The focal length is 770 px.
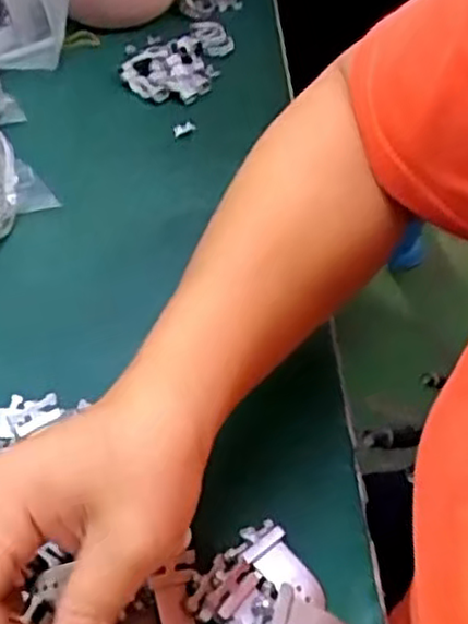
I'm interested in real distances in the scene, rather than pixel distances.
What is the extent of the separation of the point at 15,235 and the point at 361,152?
0.234m

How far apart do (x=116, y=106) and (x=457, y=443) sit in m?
0.404

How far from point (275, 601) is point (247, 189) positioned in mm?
175

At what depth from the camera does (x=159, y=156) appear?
537 mm

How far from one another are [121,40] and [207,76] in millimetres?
94

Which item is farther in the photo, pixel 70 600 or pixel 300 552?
pixel 300 552

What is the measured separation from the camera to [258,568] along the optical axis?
0.328 m

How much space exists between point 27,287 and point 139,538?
242 mm

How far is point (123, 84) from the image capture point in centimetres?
58.4

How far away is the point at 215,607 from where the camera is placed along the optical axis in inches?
12.17

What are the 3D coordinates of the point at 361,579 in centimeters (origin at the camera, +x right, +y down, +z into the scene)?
(5.5, 11.6, 33.2)

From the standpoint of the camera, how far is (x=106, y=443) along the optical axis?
0.253 meters

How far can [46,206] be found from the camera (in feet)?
1.618

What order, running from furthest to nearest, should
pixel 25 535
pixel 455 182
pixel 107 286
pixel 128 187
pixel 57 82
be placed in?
pixel 57 82 → pixel 128 187 → pixel 107 286 → pixel 455 182 → pixel 25 535

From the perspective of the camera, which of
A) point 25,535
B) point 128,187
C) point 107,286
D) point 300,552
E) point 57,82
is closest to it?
point 25,535

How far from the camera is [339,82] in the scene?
1.161 ft

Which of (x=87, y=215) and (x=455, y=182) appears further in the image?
(x=87, y=215)

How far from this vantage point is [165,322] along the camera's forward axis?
304 mm

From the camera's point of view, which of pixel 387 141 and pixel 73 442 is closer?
pixel 73 442

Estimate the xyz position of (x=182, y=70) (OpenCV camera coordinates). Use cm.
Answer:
(-4.0, -18.1, 58.8)

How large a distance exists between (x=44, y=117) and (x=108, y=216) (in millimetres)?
114

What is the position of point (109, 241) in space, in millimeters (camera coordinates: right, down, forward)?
(-80, -45, 490)

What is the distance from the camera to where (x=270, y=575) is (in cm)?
32.6
